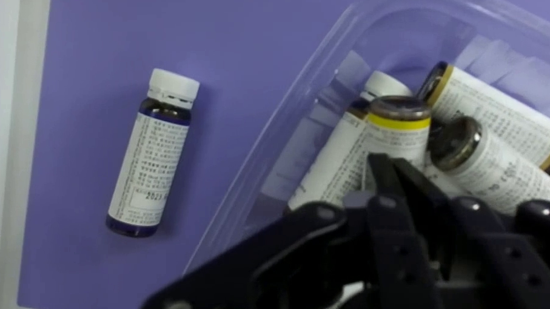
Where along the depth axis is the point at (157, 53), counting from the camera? About 23.1cm
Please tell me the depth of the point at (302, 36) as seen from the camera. About 21.5cm
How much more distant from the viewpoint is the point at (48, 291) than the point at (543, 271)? About 16.2cm
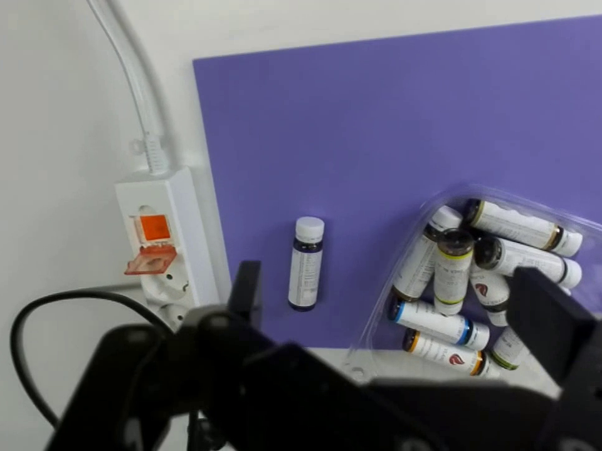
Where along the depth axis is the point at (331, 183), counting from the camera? About 35.9cm
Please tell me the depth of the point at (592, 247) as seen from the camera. About 34.1cm
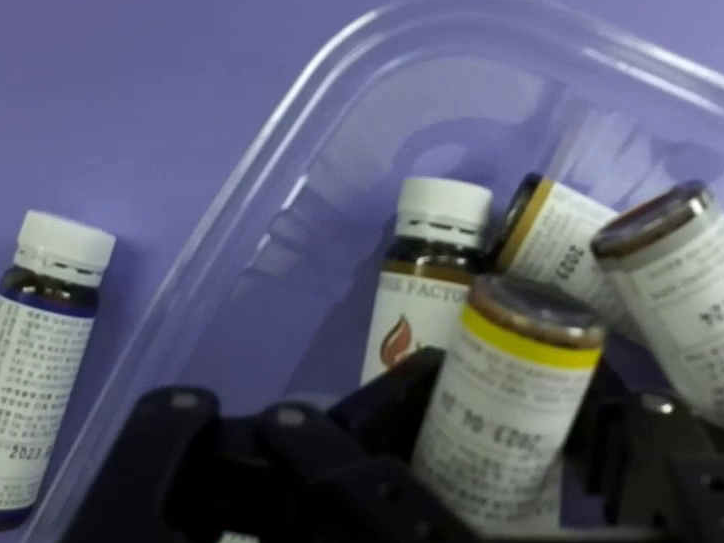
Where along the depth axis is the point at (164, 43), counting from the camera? About 20.1cm
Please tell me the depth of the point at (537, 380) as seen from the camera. About 12.2cm
